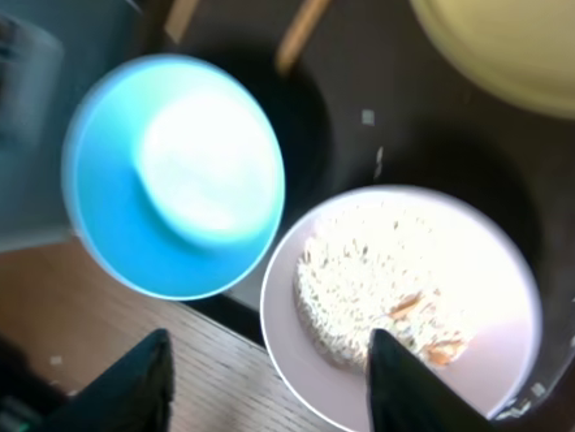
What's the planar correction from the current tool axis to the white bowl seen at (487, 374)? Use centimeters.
11.0 cm right, 8.9 cm down
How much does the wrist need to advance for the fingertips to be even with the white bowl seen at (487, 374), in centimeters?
8.6 cm
